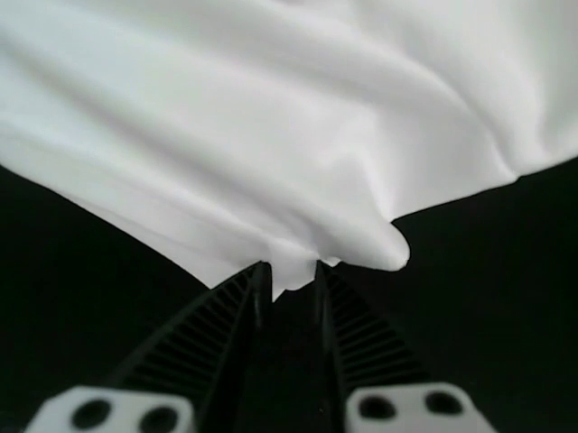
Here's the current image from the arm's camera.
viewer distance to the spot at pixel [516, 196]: 11.6 cm
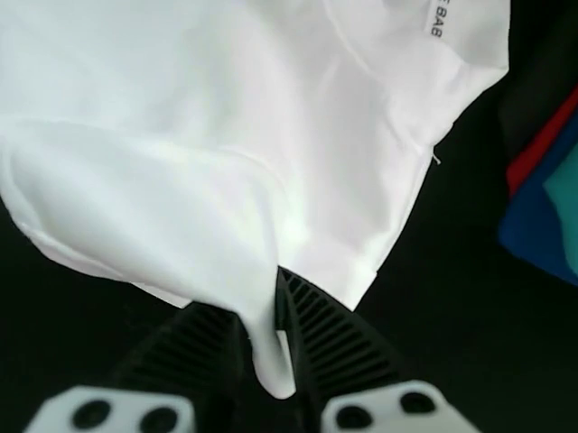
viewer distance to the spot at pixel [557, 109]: 18.4 cm
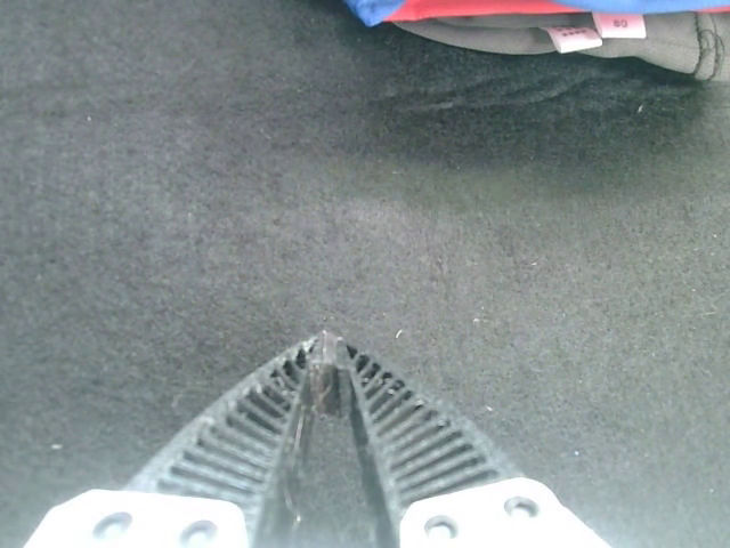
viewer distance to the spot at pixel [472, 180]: 17.1 cm
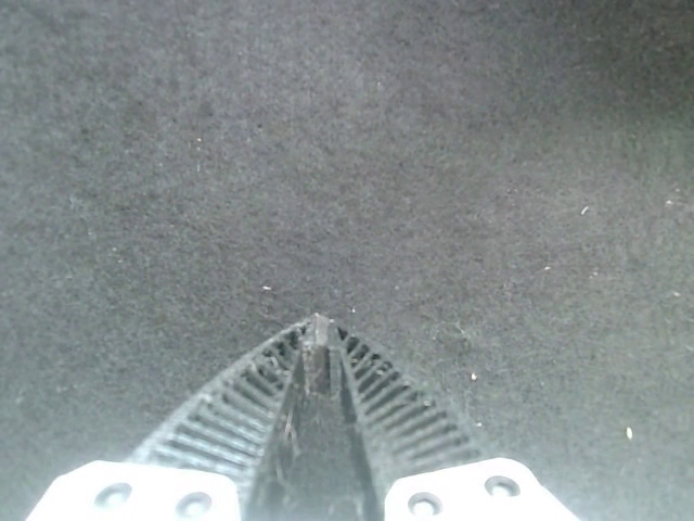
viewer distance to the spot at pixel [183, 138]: 15.1 cm
